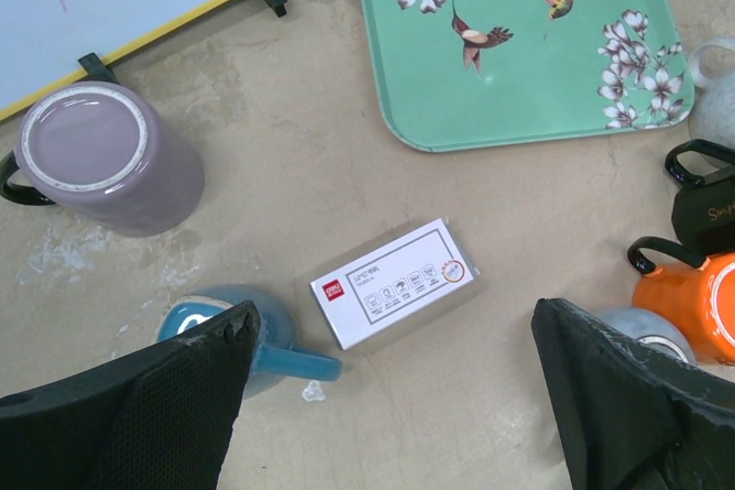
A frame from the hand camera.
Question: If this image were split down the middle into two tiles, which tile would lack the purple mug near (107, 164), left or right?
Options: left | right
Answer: right

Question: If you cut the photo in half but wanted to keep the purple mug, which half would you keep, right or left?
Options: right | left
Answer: left

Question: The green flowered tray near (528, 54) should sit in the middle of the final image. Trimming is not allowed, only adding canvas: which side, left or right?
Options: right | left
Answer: right

